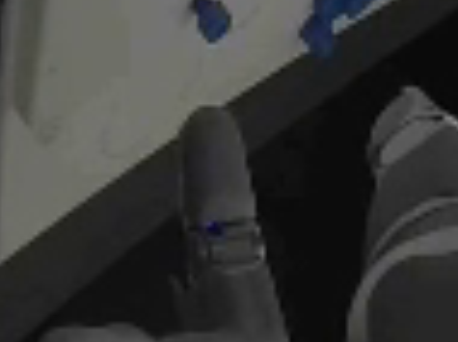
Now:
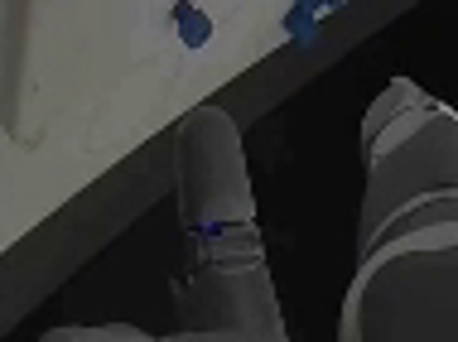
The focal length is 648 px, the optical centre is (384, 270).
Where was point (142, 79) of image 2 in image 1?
[160, 72]
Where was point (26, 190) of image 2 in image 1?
[41, 185]
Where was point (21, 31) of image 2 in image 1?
[40, 9]
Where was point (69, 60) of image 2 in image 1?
[88, 45]
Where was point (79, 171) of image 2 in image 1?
[95, 172]
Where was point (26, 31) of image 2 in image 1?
[45, 9]
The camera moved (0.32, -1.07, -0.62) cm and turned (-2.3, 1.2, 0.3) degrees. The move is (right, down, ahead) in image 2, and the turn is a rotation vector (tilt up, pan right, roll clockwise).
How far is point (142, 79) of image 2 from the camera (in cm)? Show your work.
Match in image 1: (160, 72)
Lens distortion: too large to triangulate
Depth by eye ≈ 30.1 cm
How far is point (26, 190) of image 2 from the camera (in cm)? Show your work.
Match in image 1: (41, 185)
Lens distortion: too large to triangulate
Depth by eye ≈ 28.0 cm
